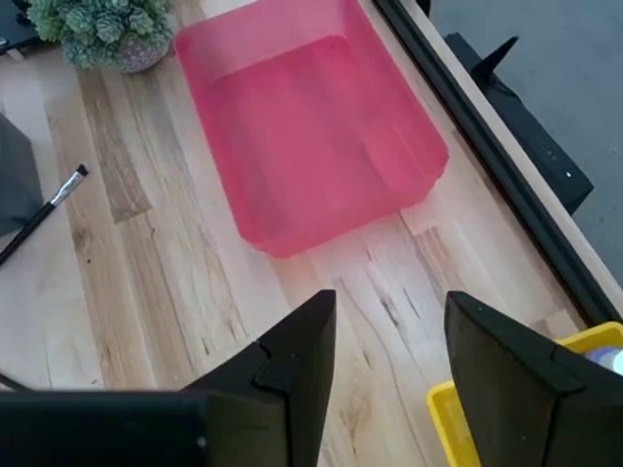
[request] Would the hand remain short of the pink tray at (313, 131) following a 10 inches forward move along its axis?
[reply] yes
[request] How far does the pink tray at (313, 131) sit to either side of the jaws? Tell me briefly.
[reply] I'd say 2.1 inches to the left.
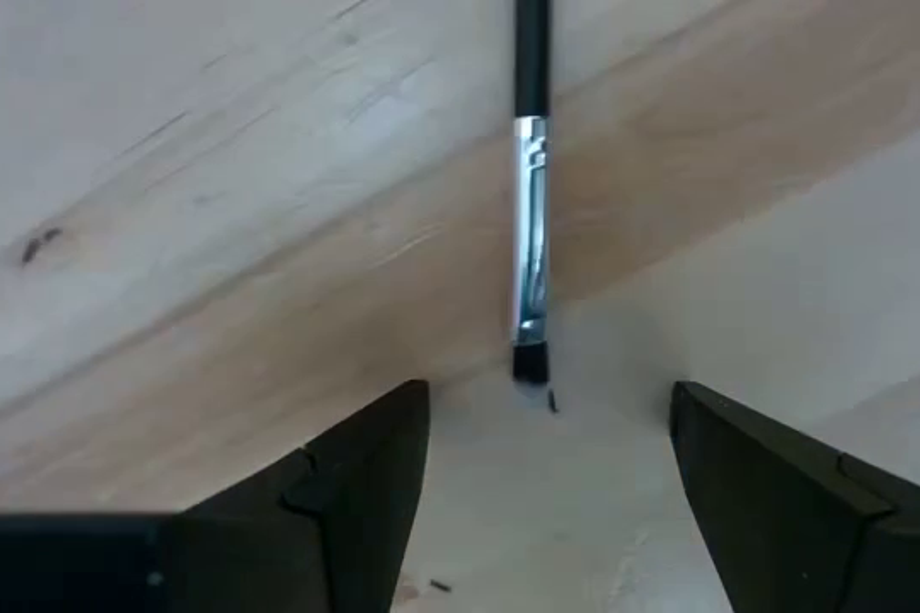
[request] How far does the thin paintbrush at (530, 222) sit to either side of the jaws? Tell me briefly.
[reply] I'd say 0.2 inches to the left.
